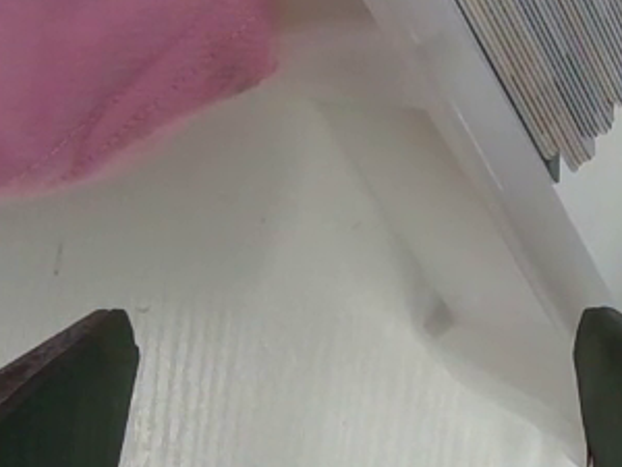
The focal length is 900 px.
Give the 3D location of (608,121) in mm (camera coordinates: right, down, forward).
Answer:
(55, -21, 161)

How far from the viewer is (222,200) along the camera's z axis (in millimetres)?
203

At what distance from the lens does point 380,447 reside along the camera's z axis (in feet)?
0.756

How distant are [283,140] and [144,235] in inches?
1.50

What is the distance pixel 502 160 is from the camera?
136mm

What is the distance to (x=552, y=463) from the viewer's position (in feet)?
0.839

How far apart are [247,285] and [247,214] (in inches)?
0.65

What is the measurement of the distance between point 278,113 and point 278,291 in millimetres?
42

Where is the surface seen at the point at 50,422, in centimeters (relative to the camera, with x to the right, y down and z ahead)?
(-3.1, 2.3, 11.1)

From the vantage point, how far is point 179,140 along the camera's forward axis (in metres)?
0.197

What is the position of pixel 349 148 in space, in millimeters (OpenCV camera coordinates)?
(9, -20, 207)

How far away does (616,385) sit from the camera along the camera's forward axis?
0.123 metres

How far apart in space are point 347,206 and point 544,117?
6.9 cm

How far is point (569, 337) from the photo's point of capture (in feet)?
0.492

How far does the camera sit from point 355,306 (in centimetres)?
22.1

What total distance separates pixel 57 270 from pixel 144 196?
24 mm

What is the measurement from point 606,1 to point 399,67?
45 mm

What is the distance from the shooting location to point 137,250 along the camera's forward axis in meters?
0.197
